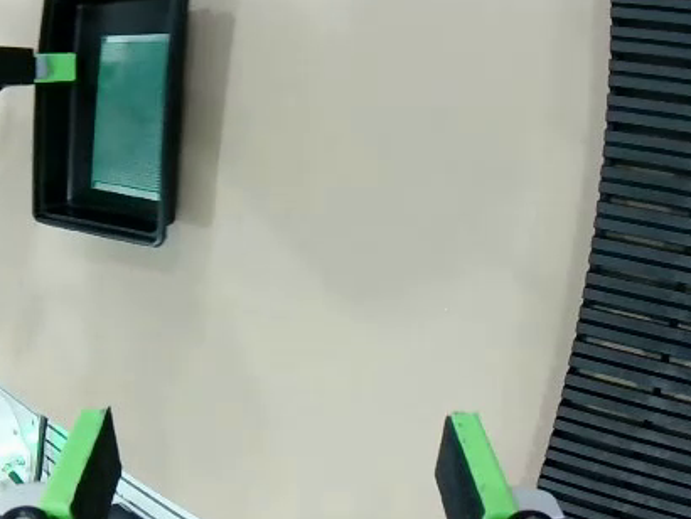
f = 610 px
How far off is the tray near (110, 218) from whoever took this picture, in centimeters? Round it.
It's about 44 centimeters away.
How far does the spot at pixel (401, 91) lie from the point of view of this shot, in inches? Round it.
Close to 13 inches.
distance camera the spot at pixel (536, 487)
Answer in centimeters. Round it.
The depth is 30 centimeters.
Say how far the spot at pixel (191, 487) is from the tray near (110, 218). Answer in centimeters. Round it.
Just about 22 centimeters.
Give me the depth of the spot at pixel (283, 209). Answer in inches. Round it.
15 inches or so.
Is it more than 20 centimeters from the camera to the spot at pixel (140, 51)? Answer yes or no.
Yes.
